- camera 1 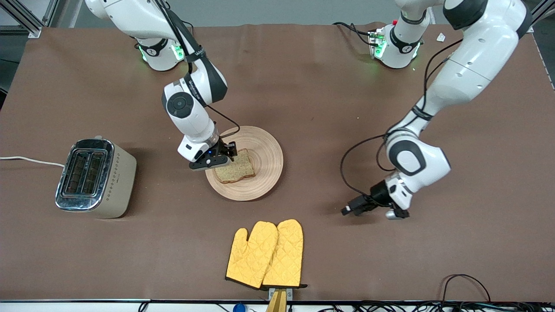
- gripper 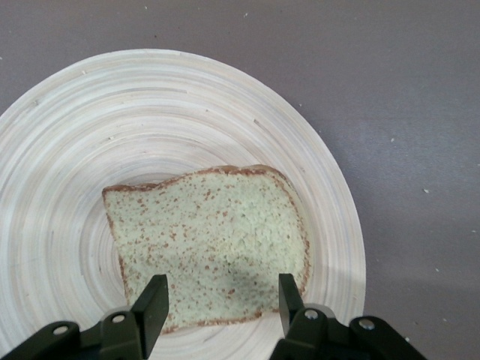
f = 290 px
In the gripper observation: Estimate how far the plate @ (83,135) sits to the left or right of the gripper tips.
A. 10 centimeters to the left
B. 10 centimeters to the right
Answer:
A. 10 centimeters to the left
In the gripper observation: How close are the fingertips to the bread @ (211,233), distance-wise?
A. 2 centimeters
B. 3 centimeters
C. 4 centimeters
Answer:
C. 4 centimeters
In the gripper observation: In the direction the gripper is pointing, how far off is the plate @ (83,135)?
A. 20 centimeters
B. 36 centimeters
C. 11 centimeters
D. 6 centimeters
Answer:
D. 6 centimeters
